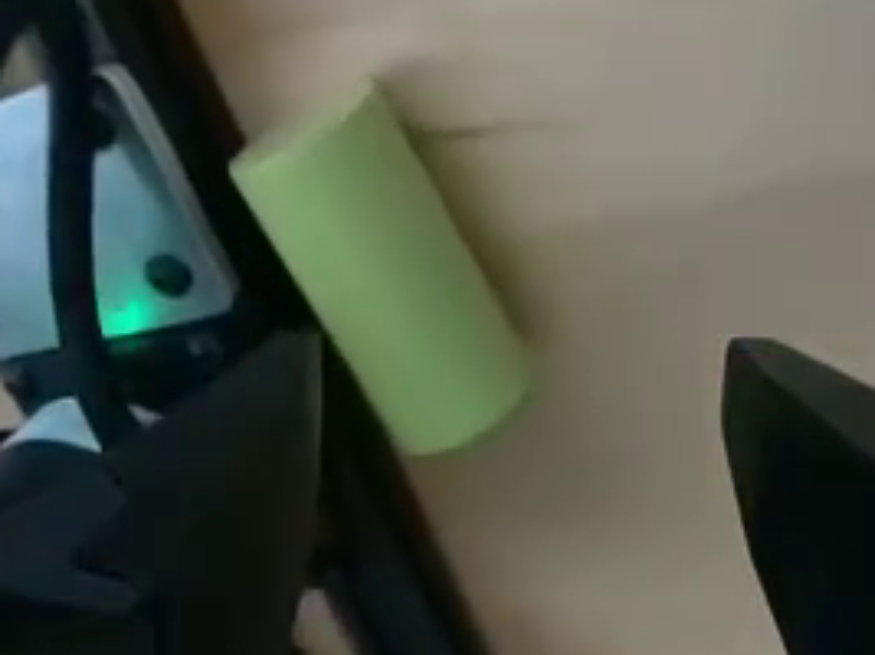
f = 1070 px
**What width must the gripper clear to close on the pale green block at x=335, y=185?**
That'd be about 28 mm.

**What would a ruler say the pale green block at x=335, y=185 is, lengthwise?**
Around 62 mm long.

